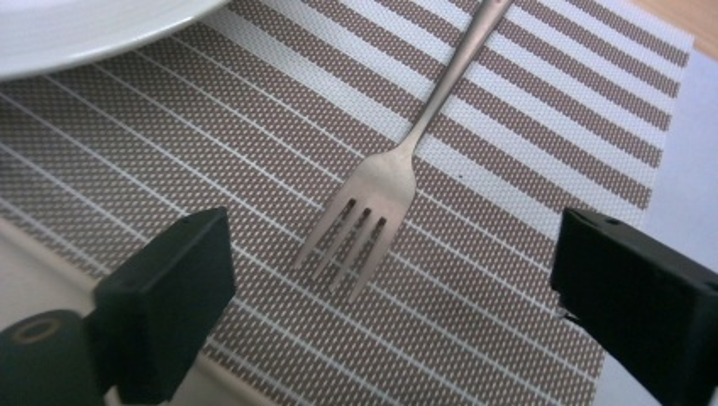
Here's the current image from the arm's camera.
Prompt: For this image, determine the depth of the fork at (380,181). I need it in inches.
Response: Around 5.0 inches.

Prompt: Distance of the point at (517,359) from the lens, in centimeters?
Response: Around 11.6 centimeters.

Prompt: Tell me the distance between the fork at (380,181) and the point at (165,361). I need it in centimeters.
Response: Around 8.3 centimeters.

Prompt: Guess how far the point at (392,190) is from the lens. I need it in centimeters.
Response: Around 12.6 centimeters.

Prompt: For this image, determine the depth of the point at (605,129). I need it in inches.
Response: Around 6.2 inches.

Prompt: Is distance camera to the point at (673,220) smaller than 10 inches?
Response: Yes.

